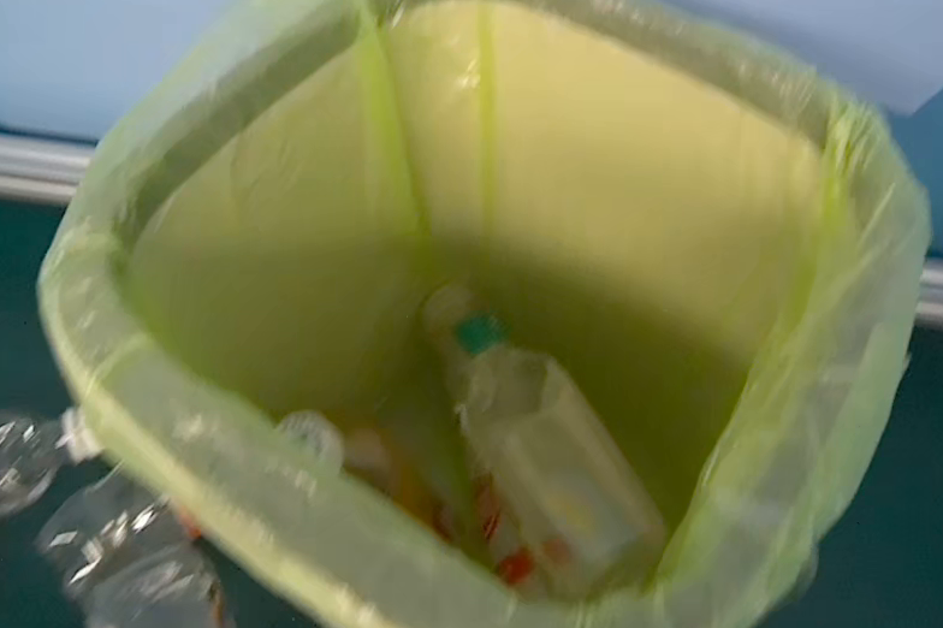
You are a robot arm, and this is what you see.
To fit around the bin at (464, 114), the fingers should spread 27 centimetres.
The estimated depth of the bin at (464, 114) from the camera is 42 centimetres.
